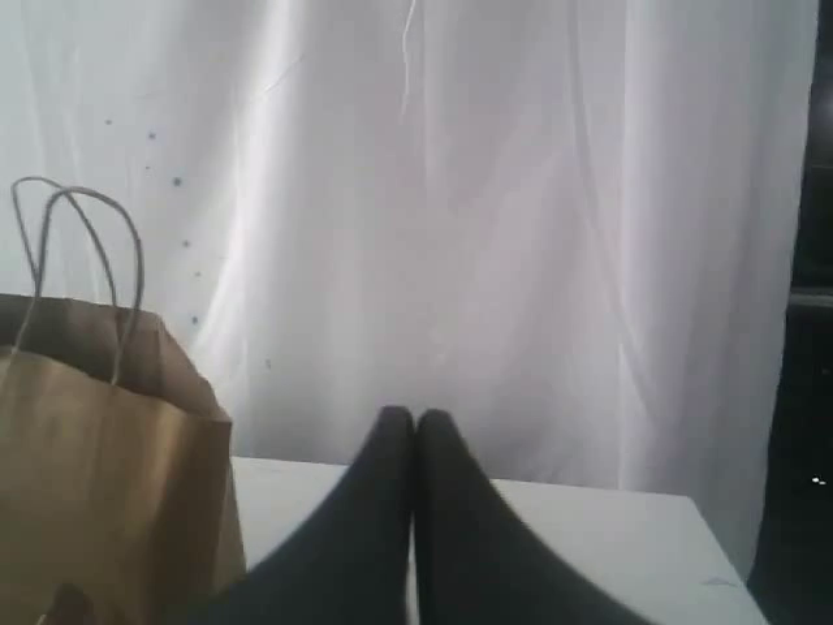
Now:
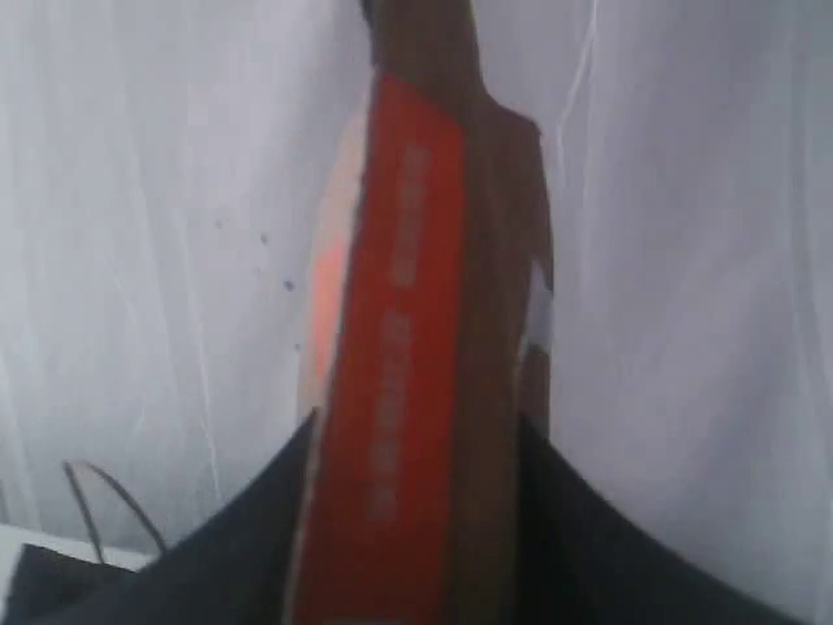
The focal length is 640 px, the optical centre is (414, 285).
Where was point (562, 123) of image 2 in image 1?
[414, 35]
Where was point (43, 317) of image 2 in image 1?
out of view
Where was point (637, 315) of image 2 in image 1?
[476, 193]
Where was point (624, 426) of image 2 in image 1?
[470, 289]
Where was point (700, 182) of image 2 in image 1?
[515, 82]
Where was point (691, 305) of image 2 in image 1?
[514, 181]
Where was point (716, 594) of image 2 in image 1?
on the gripper
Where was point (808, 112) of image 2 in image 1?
[584, 26]
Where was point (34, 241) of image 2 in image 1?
out of view
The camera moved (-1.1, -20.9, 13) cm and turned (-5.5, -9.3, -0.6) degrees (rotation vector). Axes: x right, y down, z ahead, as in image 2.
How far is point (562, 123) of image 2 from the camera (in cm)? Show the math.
In image 1: (414, 35)
Lens distortion: small
Corrected for the turn = (414, 35) rotated by (5.5, 9.3, 0.6) degrees = (524, -42)
Shift in y = -42 - 123 = -165 px
Pixels from centre = -42 - 285 = -327 px
Depth = (focal length * move down - pixels from centre * move ahead) / shift = (640 * (-20.9) - (-327) * 13) / (-165) = (-13376 - (-4251)) / (-165) = -9125 / (-165) = 55.3 cm
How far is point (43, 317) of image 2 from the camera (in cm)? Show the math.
In image 1: out of view, so can't triangulate
Depth: about 76.5 cm
